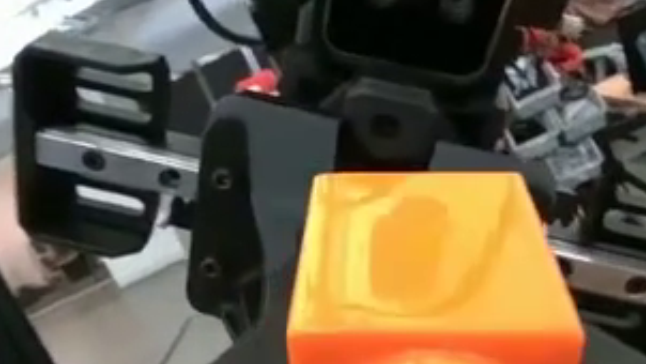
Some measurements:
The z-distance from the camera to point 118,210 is 188 mm.
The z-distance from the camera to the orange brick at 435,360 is 72 mm.
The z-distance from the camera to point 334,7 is 168 mm.
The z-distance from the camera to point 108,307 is 5205 mm.
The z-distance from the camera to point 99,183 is 186 mm.
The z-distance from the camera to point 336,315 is 76 mm.
